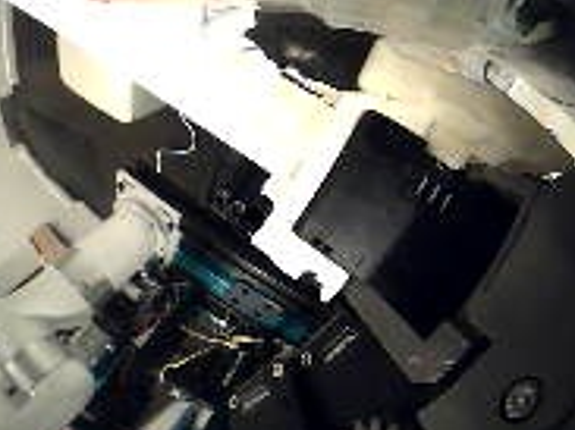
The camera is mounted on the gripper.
Which one is farther, camera-wise: the spot at pixel (86, 353) or the spot at pixel (29, 252)? Format: JSON
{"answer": "spot at pixel (29, 252)"}
So how far away from us is the spot at pixel (54, 7) in this picture? I need it in cm. Format: JSON
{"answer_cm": 20}
camera to the spot at pixel (86, 296) longer than camera to the spot at pixel (139, 346)? Format: JSON
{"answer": false}
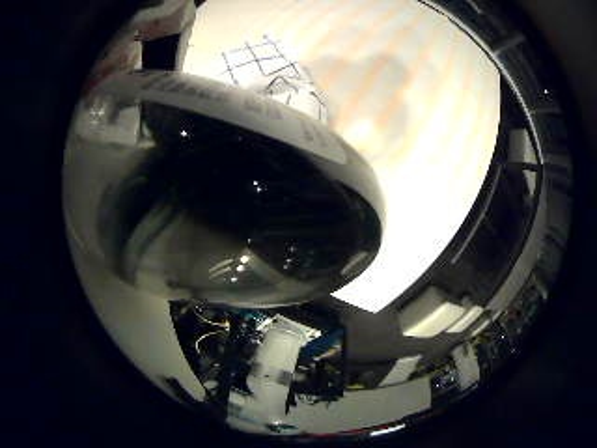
So how far away from us is the spot at pixel (377, 155) in this picture? I need it in cm. Format: JSON
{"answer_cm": 24}
